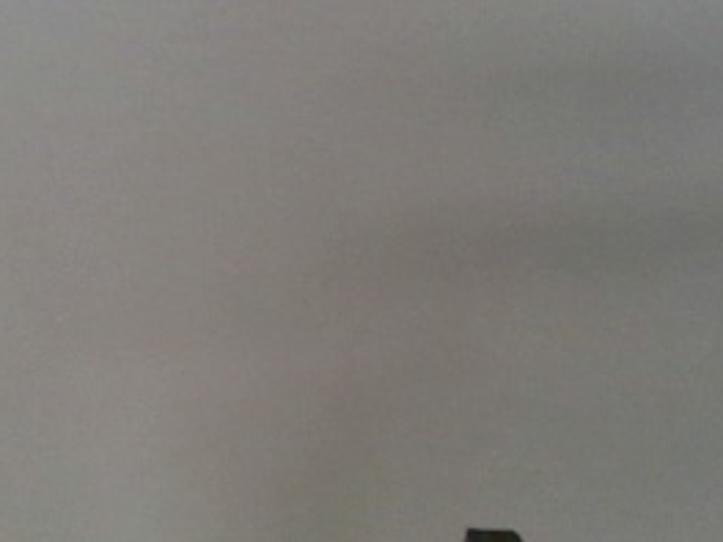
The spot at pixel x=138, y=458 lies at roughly 66.8 cm from the camera.
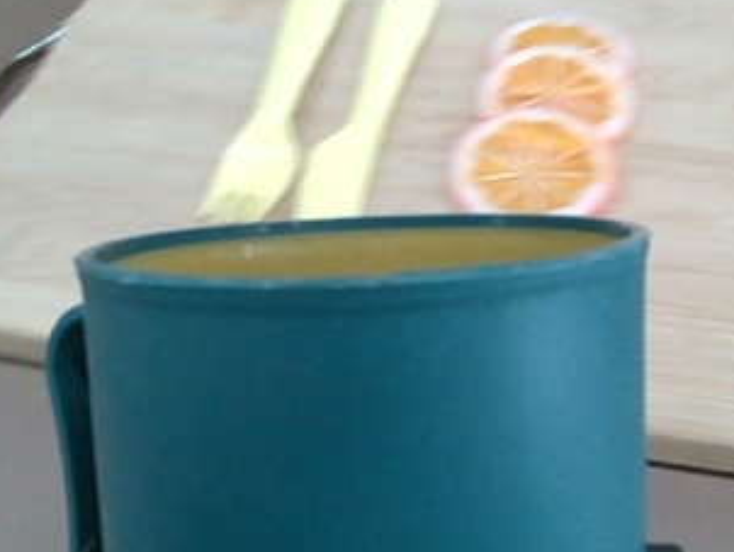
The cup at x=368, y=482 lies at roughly 10.2 cm from the camera.
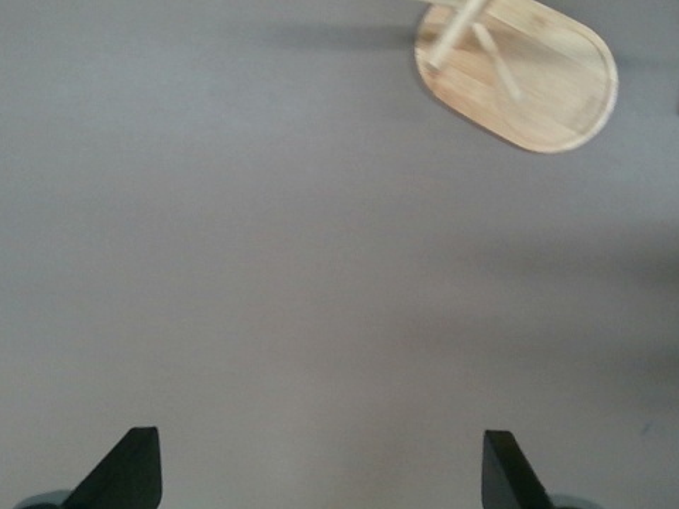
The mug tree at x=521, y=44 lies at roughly 56.2 cm from the camera.
